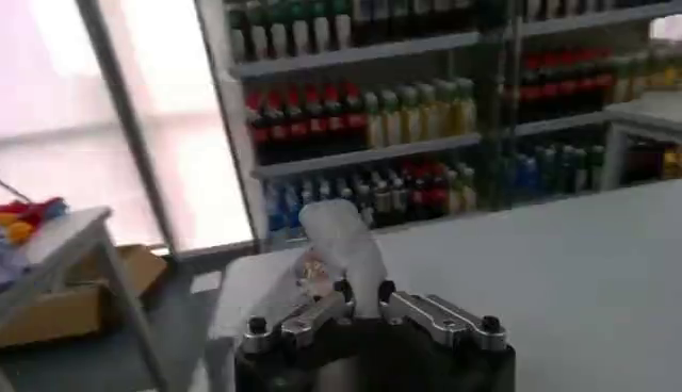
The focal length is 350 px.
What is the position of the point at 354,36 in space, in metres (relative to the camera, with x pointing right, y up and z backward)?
(0.043, 0.580, -1.241)

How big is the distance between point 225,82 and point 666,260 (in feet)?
4.02

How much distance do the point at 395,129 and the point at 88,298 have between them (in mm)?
1551

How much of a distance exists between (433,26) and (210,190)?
1.40 meters

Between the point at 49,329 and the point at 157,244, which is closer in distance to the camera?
the point at 49,329

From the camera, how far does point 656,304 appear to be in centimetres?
38.8

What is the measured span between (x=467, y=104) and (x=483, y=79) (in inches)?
4.05

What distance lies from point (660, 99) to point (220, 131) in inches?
71.38

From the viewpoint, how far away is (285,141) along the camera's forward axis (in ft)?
4.27

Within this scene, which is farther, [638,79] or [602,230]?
[638,79]

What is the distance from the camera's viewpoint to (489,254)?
517mm

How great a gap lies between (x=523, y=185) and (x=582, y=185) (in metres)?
0.27

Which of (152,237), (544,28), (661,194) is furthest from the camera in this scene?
(152,237)

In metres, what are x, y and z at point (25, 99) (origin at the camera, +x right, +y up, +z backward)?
(-1.565, 0.498, -1.725)

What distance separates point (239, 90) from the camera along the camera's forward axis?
1.50 metres

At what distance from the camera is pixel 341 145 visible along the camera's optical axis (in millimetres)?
1338

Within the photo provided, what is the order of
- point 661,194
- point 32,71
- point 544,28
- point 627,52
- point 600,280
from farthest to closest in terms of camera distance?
point 32,71 > point 627,52 > point 544,28 > point 661,194 > point 600,280

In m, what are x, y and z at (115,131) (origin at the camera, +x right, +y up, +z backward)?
(-1.180, 0.359, -1.818)

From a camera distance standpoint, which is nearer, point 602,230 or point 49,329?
point 602,230

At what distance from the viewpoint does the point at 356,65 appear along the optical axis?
5.030 ft

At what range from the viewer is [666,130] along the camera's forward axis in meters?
1.04

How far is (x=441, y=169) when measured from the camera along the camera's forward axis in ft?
4.61

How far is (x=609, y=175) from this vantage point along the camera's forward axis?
128.9 cm
